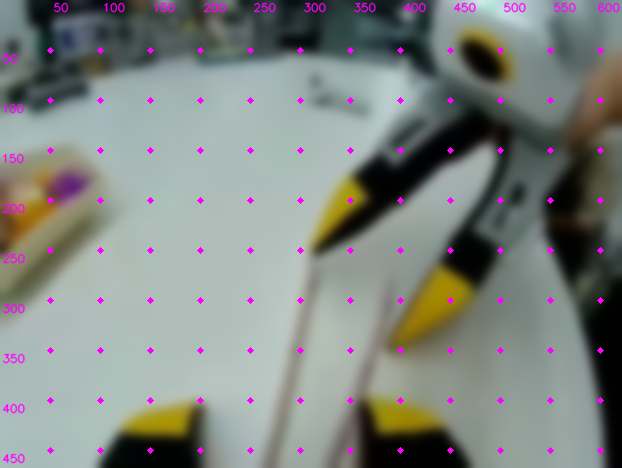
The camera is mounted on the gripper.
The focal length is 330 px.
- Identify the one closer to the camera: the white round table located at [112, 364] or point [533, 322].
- the white round table located at [112, 364]
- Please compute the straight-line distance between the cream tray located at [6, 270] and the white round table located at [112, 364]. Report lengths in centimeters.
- 9.3 centimetres
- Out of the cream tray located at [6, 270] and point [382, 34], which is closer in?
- the cream tray located at [6, 270]
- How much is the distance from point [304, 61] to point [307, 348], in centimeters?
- 124.1 centimetres
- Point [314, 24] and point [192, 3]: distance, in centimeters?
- 77.1 centimetres
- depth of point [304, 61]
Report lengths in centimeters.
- 115.3 centimetres
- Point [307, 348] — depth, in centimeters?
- 14.9 centimetres
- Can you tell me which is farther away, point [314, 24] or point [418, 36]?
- point [418, 36]
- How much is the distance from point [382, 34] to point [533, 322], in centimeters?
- 582.2 centimetres
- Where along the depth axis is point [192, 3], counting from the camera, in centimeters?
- 125.8 centimetres
